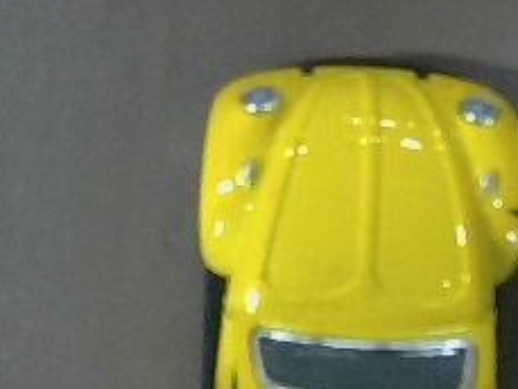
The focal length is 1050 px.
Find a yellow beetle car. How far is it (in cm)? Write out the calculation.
Position in the image: (360, 191)
Endpoints: (216, 355), (494, 355)
Size in pixels = 494 - 216 = 278 px
Physical size ≈ 3.8 cm
Distance from the camera = focal length * physical size / size in pixels = 1050 * 3.8 / 278 = 14.4 cm
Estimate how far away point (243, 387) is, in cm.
13.8
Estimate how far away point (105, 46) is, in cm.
17.2
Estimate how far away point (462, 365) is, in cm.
13.8
